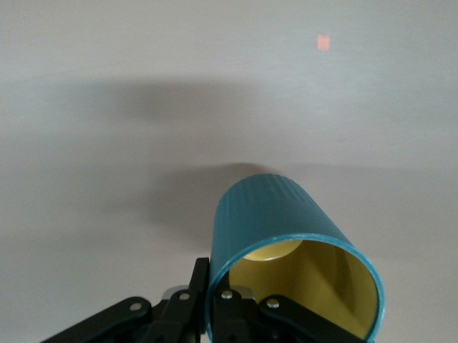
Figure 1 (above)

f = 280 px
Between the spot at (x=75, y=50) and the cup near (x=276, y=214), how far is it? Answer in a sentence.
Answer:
I'd say 21.1 centimeters.
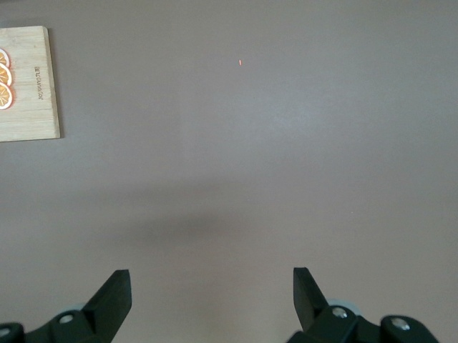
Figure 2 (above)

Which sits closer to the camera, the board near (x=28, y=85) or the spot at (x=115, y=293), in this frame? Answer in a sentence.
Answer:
The nearer one is the spot at (x=115, y=293).
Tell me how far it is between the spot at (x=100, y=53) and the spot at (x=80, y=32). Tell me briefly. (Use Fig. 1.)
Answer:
About 2.1 centimeters.
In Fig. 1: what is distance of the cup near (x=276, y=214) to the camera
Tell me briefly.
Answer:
Looks like 15.0 centimeters.
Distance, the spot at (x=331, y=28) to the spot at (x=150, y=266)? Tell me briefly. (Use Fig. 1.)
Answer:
~27.6 centimeters
